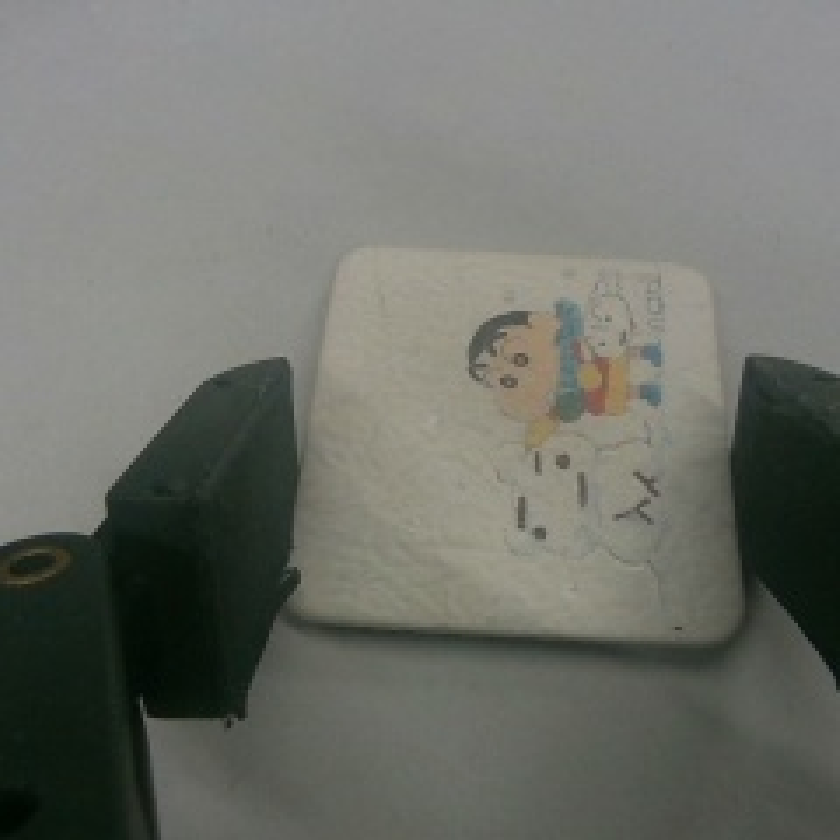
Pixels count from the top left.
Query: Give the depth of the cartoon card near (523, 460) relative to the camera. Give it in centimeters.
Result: 9 centimeters
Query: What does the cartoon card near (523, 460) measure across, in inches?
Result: 2 inches
